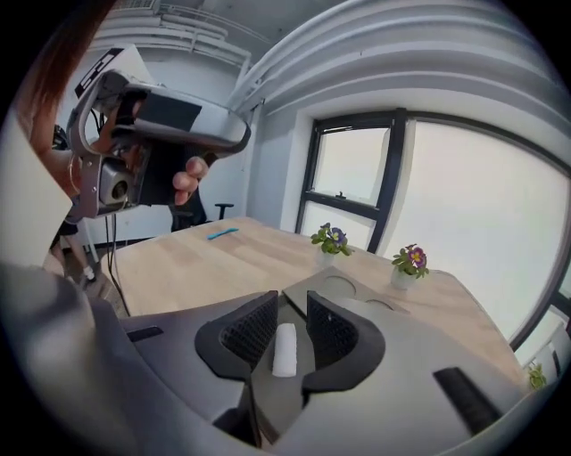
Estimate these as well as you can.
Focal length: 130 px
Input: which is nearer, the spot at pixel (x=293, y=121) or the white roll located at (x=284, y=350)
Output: white roll located at (x=284, y=350)
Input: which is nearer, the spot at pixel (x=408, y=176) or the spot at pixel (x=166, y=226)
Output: spot at pixel (x=408, y=176)
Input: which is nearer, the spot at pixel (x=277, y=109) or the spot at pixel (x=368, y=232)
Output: spot at pixel (x=368, y=232)
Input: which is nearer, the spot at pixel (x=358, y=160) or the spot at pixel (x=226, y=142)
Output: spot at pixel (x=226, y=142)
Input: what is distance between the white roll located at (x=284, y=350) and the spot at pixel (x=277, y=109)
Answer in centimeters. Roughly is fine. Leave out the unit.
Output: 206
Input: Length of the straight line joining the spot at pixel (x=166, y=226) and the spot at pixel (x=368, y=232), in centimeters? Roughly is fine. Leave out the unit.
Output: 217
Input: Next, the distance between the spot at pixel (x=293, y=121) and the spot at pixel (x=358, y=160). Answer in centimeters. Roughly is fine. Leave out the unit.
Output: 80
